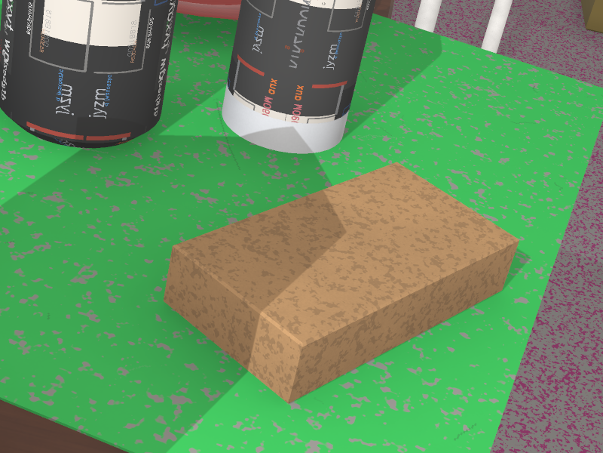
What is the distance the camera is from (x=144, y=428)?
14.72 inches

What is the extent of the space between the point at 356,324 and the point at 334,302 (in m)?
0.010

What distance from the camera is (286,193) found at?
50.4 centimetres

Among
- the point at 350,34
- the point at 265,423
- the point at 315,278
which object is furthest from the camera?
the point at 350,34

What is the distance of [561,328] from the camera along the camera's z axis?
1.639m

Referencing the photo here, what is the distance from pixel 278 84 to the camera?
1.693 ft

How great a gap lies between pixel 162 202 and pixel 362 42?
11.3cm

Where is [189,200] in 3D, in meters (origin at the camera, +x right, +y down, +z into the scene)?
(-0.044, -0.010, 0.486)

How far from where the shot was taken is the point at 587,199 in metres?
1.952

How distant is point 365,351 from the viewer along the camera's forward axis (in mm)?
416

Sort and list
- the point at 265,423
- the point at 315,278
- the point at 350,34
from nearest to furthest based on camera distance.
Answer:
the point at 265,423, the point at 315,278, the point at 350,34

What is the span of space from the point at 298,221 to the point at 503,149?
0.168 metres

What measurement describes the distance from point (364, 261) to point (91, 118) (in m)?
0.133

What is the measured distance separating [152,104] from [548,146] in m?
0.196

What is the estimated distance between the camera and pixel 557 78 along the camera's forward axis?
25.86 inches

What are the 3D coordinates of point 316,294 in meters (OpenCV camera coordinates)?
(0.005, 0.022, 0.406)

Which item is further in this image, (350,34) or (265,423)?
(350,34)

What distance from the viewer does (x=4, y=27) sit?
1.602ft

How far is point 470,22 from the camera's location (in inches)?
97.65

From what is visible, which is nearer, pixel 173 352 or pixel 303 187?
pixel 173 352

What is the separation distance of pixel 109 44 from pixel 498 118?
213mm

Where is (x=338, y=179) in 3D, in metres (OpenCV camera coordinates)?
(0.015, -0.020, 0.522)
